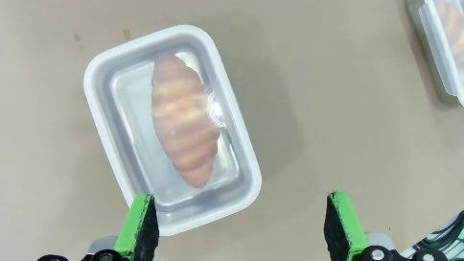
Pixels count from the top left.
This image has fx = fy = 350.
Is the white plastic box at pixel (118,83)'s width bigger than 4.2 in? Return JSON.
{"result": true}
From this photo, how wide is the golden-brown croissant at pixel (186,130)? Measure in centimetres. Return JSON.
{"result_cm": 5.7}
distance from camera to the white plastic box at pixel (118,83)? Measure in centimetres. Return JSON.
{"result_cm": 37.1}
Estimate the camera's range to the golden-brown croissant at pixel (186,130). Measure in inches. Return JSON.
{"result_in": 13.6}
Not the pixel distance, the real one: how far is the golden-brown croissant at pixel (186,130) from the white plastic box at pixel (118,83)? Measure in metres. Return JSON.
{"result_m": 0.097}
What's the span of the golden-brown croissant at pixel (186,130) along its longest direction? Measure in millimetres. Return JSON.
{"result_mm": 143}
